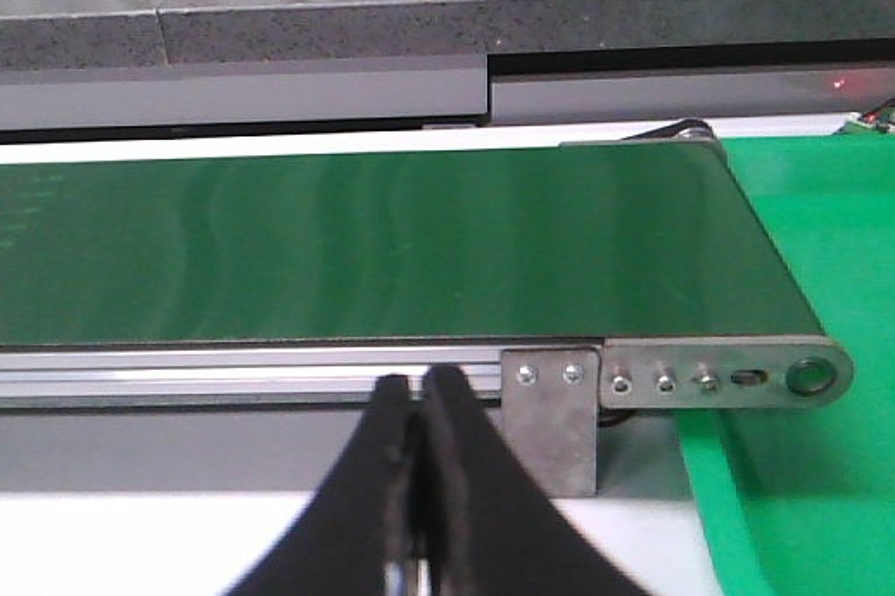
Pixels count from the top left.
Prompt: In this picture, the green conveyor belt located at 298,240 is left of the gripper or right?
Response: Left

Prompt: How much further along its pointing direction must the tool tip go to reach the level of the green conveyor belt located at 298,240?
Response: 22.9 cm

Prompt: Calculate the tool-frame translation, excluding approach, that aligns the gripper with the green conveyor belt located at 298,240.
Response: 5.3 cm left, then 6.9 cm down

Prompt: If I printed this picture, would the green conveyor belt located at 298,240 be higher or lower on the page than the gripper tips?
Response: Higher

